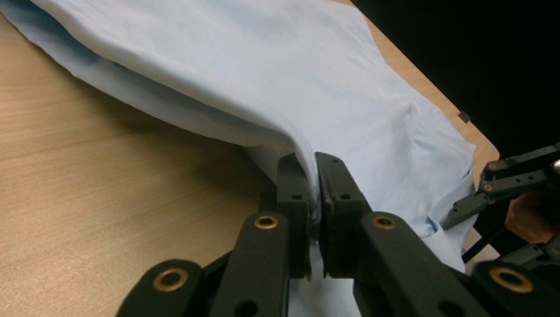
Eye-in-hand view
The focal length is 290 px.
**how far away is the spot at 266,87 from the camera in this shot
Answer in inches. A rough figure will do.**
9 inches

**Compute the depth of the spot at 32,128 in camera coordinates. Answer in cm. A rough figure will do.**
13 centimeters

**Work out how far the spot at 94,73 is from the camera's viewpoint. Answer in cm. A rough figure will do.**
14 centimeters

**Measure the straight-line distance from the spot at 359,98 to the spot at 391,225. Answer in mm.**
242 millimeters

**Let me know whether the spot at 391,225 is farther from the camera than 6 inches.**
No

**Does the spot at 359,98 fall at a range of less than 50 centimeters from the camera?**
Yes

